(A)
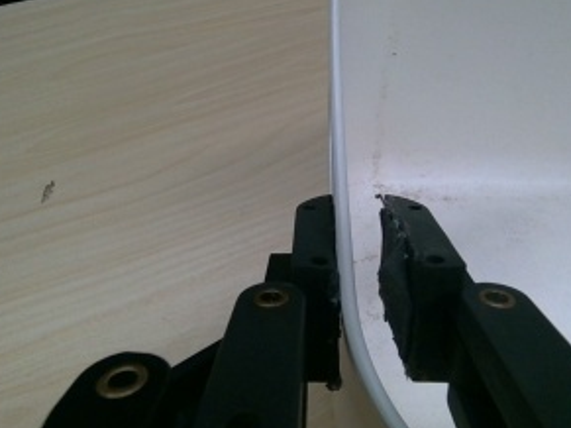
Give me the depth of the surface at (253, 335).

Approximately 6.6 cm

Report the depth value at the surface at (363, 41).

Approximately 18.5 cm

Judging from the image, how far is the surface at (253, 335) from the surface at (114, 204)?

Approximately 21.8 cm

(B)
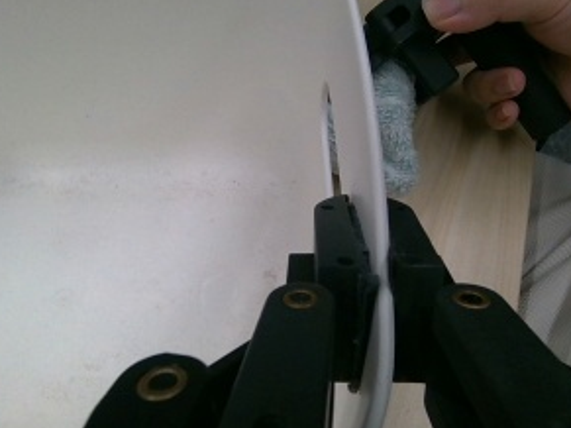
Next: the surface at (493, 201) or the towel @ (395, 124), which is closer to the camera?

The towel @ (395, 124)

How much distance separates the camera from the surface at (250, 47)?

Approximately 19.0 cm

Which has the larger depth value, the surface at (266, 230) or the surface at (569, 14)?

The surface at (266, 230)

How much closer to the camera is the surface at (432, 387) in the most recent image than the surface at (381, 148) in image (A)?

13.9 cm

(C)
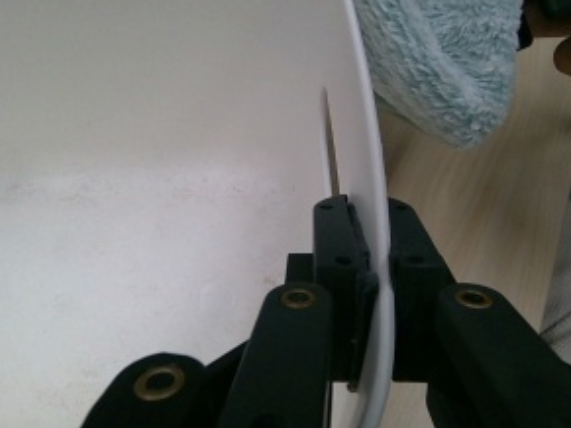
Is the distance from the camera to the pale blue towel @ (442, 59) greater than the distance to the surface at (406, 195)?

No

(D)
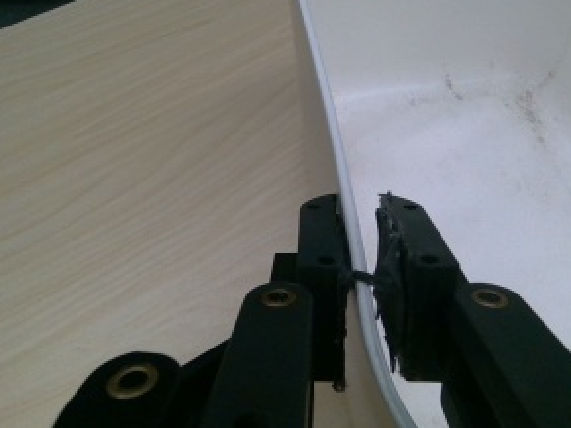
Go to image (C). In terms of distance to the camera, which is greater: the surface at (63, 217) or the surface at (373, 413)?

The surface at (63, 217)

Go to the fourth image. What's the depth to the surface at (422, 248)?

Approximately 8.0 cm

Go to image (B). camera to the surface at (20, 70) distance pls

Approximately 21.4 cm

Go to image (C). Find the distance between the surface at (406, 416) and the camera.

Approximately 18.8 cm

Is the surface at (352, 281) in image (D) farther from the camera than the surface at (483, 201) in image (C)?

No

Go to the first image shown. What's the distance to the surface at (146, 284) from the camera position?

Approximately 23.1 cm

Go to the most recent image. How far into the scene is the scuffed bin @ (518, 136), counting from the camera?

Approximately 26.8 cm

